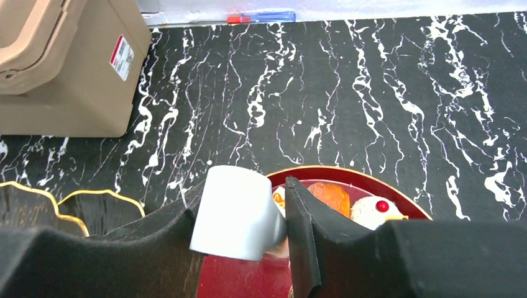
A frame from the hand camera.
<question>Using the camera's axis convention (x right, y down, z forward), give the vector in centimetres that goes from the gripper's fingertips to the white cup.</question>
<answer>(0.0, 0.9, -5.9)</answer>
